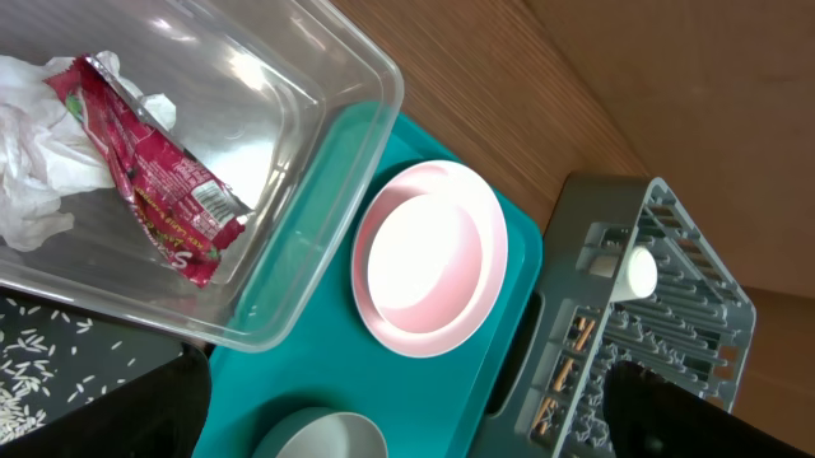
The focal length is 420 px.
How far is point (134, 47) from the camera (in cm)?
25.6
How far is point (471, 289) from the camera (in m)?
0.428
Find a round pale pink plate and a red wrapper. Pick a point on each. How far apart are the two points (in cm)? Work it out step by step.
Round pale pink plate: at (439, 178), depth ~ 38.9 cm
Red wrapper: at (173, 192), depth ~ 25.4 cm
Gap in the image plane ~ 17.6 cm
Depth gap = 38.9 - 25.4 = 13.5 cm
Total distance = sqrt(gap in the image plane**2 + depth gap**2) = sqrt(17.6**2 + 13.5**2) = 22.2 cm
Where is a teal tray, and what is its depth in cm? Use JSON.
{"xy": [329, 368], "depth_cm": 35.8}
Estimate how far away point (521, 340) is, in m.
0.476
